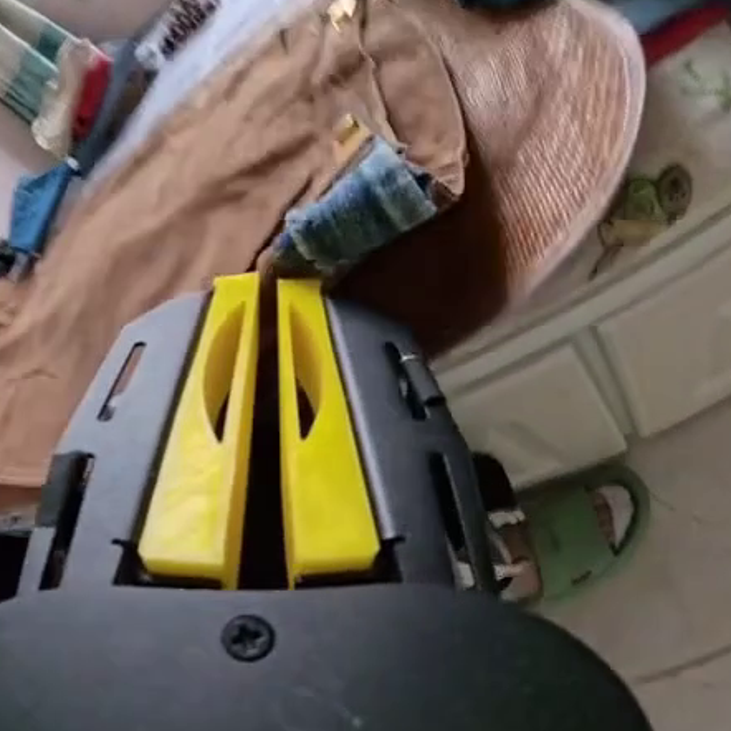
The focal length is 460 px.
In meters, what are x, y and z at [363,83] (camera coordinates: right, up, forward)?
(0.005, 0.280, 0.412)

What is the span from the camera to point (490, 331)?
0.34 m

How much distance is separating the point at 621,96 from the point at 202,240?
43.0 cm

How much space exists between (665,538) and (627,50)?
75.9cm

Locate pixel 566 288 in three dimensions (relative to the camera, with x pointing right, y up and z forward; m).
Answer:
(0.138, 0.048, 0.303)

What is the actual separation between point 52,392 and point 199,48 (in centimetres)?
109.2

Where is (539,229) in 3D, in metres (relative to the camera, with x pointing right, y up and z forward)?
(0.113, 0.082, 0.279)

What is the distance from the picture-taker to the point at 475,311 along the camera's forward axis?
30.7 cm

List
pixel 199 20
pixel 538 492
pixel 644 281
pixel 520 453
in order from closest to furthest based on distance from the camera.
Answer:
1. pixel 644 281
2. pixel 520 453
3. pixel 538 492
4. pixel 199 20

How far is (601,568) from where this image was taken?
0.71m

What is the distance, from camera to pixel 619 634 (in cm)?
68.8

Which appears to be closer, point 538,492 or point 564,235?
point 564,235

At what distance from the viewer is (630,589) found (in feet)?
2.31

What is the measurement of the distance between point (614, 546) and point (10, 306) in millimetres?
1646

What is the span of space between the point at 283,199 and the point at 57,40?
291.1 centimetres

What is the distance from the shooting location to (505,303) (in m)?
0.29

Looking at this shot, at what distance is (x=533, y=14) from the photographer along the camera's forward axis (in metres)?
0.34

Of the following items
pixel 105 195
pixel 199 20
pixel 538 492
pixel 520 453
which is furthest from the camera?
pixel 199 20

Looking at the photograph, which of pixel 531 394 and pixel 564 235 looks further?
pixel 531 394

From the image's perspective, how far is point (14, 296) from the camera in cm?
119.6

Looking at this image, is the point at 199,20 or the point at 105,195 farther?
the point at 199,20

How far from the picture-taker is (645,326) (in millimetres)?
411

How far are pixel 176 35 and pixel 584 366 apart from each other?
1.65 metres
